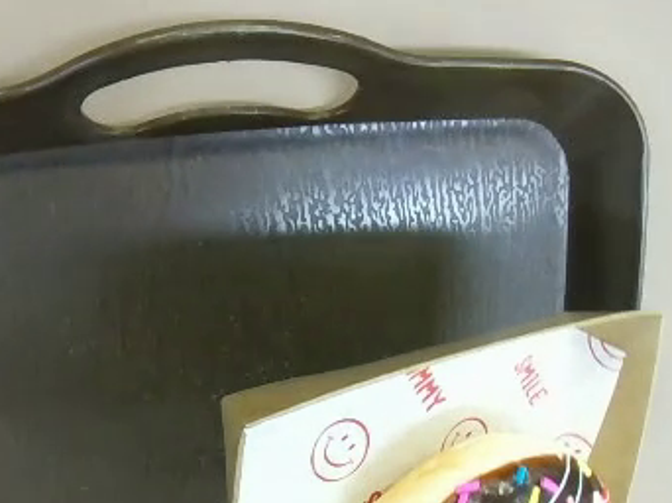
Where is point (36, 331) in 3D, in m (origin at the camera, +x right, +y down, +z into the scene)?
(-0.102, 0.026, 0.226)

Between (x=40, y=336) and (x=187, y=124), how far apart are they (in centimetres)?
8.8

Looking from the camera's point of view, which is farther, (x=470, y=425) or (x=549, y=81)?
(x=549, y=81)

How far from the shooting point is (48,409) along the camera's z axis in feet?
0.763

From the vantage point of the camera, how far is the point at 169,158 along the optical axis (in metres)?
0.228

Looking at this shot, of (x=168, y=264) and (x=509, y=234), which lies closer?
(x=168, y=264)

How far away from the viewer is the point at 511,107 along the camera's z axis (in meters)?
0.247

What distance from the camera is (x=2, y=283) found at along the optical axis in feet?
0.725

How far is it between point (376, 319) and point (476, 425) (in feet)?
0.286

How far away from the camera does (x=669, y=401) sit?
305 mm

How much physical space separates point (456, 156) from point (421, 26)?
4.7 centimetres

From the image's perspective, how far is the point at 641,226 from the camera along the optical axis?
0.248 m

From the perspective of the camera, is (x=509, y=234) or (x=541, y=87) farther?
(x=509, y=234)

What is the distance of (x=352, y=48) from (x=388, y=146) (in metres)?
0.049

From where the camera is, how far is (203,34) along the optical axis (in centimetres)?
18.8

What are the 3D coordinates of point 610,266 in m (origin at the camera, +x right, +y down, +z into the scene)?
(0.106, 0.004, 0.261)

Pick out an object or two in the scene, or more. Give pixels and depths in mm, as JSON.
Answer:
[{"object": "paper-lined cardboard box", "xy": [419, 423], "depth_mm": 165}]

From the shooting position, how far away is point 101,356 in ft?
0.767
